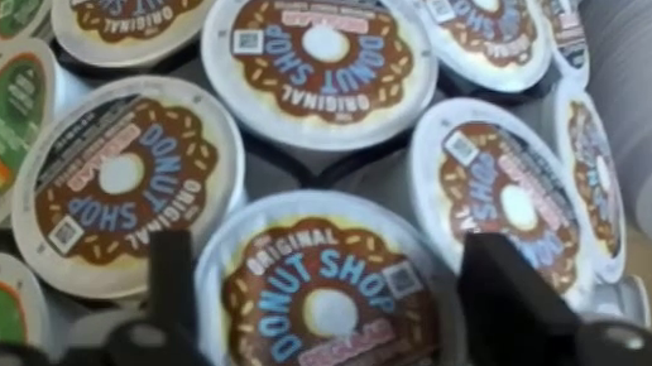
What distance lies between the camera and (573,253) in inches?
8.08

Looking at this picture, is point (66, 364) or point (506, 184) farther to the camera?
point (506, 184)

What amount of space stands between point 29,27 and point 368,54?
0.095 m

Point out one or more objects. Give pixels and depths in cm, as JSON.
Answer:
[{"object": "coffee pod", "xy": [332, 321], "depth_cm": 16.8}]

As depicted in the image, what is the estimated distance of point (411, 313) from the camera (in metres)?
0.173

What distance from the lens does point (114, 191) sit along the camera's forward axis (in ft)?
0.608

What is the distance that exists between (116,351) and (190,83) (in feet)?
0.290

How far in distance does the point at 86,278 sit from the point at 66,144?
0.118 feet

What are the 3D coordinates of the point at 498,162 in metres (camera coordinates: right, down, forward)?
(0.034, -0.004, 0.200)

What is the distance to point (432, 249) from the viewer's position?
18.0cm

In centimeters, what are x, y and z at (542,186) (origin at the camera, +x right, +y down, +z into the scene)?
(4.5, 0.1, 20.8)

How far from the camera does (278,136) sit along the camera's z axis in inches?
7.45

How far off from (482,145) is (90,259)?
0.275 feet

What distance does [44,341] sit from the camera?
17.0 centimetres

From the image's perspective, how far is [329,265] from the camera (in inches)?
6.78

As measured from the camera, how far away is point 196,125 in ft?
0.618

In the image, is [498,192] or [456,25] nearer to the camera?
[498,192]

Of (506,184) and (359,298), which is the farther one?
(506,184)
